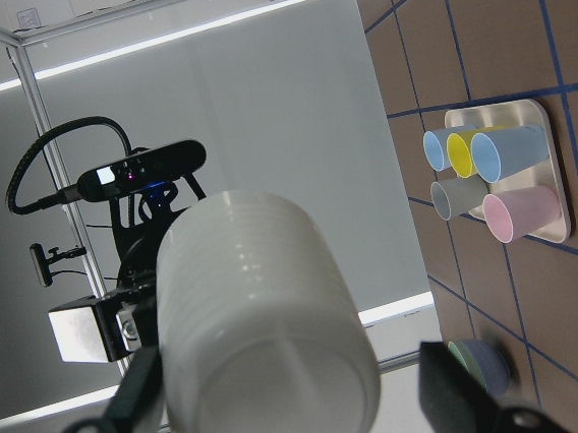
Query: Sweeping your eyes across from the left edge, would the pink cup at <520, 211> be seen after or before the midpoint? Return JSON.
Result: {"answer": "after"}
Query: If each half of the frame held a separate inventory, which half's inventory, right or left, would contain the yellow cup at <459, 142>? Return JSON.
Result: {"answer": "right"}
